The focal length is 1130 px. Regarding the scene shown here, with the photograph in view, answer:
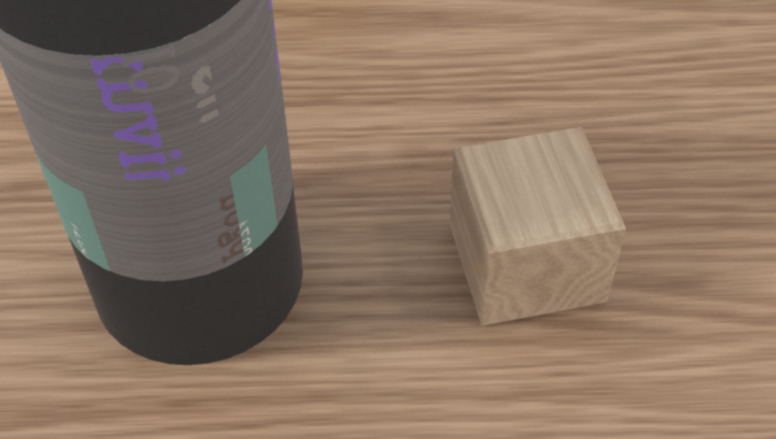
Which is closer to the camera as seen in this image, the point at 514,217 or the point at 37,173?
the point at 514,217

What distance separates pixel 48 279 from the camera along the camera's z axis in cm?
32.5

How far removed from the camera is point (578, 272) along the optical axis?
0.301 m

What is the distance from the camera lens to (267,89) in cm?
25.2

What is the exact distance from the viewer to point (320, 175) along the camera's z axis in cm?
34.8

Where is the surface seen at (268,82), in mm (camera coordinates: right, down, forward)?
(-27, -30, 252)

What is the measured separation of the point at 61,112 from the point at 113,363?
0.320ft

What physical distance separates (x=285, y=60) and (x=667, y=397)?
16.7 centimetres

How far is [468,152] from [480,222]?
2.3cm

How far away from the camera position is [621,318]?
12.39 inches

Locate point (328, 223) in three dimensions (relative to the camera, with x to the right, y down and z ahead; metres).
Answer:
(-0.018, 0.001, 0.336)

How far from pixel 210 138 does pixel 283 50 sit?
145 mm

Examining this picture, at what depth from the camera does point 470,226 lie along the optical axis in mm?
303

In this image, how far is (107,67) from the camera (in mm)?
219

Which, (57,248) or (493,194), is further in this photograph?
(57,248)

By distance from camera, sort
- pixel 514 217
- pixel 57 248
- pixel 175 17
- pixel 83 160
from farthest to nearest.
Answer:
pixel 57 248, pixel 514 217, pixel 83 160, pixel 175 17

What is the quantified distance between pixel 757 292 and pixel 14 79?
0.678ft

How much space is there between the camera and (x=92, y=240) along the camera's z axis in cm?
26.9

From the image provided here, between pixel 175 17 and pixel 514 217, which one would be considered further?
pixel 514 217

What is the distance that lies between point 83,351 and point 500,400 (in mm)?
114

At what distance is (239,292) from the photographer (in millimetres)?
289

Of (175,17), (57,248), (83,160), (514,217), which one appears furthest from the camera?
(57,248)

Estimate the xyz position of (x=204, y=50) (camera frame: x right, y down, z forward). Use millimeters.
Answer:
(-36, -33, 225)
